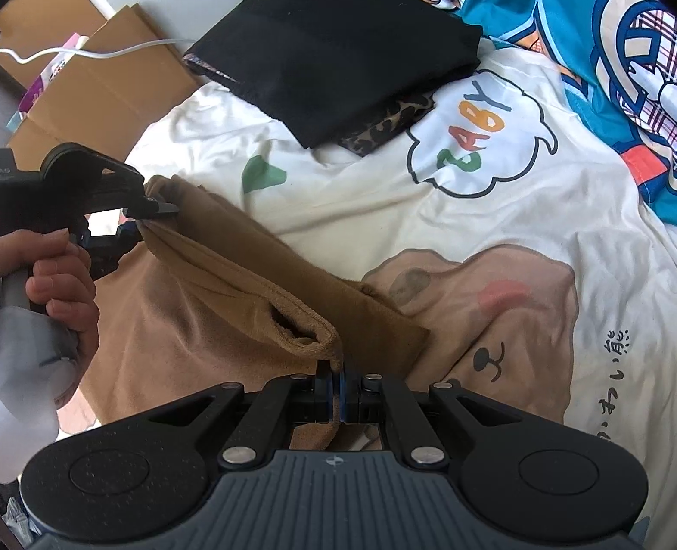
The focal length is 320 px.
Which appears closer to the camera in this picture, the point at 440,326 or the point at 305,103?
the point at 440,326

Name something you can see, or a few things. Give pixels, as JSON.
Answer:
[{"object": "teal printed cloth", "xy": [619, 72]}]

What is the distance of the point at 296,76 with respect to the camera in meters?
0.253

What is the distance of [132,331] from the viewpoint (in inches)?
10.49

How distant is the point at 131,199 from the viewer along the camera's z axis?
8.14 inches

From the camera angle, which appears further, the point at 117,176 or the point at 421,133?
the point at 421,133

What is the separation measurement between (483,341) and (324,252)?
0.467 feet

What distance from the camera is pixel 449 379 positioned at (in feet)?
0.655

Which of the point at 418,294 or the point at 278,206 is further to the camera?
the point at 278,206

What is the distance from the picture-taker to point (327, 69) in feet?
0.830

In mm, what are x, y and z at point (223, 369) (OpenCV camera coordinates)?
(-81, 66, 210)

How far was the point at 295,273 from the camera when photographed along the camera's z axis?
23.6 cm

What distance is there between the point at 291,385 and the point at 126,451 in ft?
0.177

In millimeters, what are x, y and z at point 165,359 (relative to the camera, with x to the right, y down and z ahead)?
(-151, 73, 245)

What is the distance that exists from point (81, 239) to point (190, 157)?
221 mm

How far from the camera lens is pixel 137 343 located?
10.24 inches

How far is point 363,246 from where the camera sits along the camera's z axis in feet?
0.841

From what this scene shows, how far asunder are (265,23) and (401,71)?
157mm
